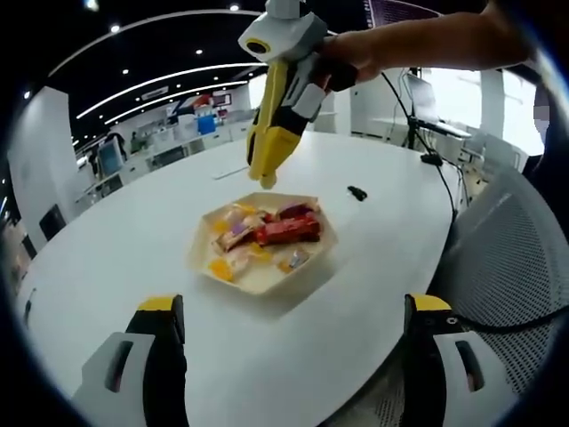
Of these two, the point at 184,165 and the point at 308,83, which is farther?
the point at 184,165

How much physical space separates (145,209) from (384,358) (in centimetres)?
63.3

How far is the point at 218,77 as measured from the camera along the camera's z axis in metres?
4.879

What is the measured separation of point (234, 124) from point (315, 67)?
2716 millimetres

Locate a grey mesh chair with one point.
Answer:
(516,258)

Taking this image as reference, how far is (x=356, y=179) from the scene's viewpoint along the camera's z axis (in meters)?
0.448

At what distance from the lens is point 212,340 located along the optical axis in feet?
0.506

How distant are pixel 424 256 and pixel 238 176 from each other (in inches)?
19.96

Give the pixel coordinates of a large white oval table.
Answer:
[116,258]

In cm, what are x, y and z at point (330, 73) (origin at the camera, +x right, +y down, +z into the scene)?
(3.7, -13.7, 14.0)

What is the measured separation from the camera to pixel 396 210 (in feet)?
1.056

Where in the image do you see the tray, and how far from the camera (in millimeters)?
[260, 283], 210 millimeters

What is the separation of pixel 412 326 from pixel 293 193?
0.362 m

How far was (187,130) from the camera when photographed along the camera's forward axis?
1.994m

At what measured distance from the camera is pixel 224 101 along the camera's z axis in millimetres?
4208

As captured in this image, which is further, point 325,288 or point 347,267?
point 347,267

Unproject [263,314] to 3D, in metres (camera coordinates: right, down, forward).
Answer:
(-0.031, 0.106, 0.183)

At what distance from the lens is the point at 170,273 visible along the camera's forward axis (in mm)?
236

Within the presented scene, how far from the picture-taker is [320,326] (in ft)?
0.547

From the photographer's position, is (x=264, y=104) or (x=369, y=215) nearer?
(x=264, y=104)
